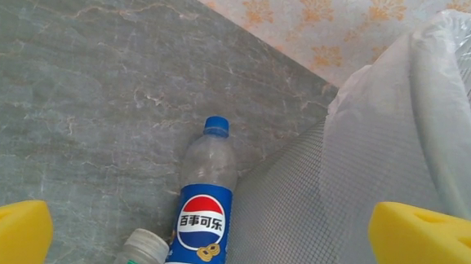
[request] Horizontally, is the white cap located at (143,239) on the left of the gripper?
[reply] Yes.
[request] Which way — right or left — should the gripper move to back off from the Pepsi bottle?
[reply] right
